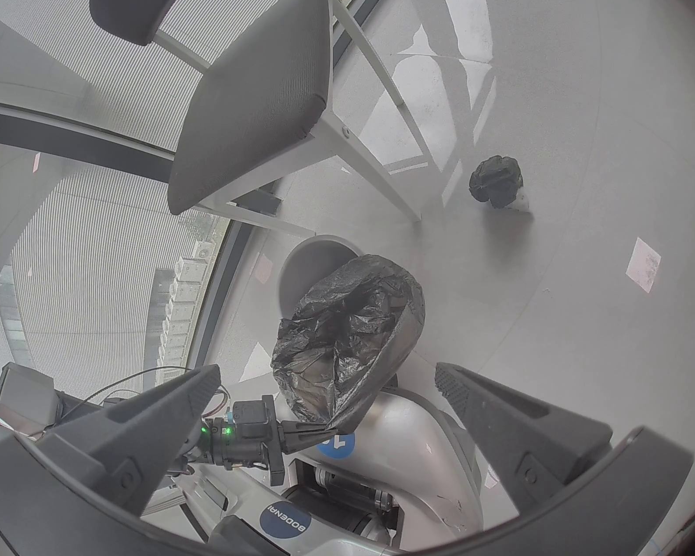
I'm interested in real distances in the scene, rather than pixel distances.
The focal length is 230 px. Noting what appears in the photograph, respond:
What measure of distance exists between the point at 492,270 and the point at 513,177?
21.5cm

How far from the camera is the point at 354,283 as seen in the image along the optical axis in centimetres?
33.8

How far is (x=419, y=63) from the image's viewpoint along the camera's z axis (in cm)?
51.4

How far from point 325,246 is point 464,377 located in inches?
14.22

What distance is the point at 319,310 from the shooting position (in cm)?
36.1

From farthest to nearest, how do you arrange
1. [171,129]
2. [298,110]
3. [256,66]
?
[171,129], [256,66], [298,110]

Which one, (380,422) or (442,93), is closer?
(380,422)

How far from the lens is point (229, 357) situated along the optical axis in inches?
37.50

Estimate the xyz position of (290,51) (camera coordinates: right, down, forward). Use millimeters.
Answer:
(-60, -261, 183)

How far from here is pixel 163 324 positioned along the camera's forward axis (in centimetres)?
87.1

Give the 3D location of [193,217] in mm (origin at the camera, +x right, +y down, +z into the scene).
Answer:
(-601, -230, 749)

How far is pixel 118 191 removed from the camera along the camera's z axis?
480 mm

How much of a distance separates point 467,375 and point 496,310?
0.47 meters

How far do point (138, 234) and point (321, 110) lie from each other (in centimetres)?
84.9

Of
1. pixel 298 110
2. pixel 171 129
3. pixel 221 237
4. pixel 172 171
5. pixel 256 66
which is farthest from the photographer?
pixel 221 237

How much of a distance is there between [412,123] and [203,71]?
56.3 cm

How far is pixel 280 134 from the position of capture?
7.37 inches

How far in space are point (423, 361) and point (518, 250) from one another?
0.34 meters

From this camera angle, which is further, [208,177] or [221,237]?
[221,237]

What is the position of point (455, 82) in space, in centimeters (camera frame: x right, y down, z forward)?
(31.7, -52.6, 46.7)

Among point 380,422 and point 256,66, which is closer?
point 256,66

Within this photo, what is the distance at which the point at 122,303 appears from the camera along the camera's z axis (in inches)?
26.51

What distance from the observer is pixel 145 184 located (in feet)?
1.78
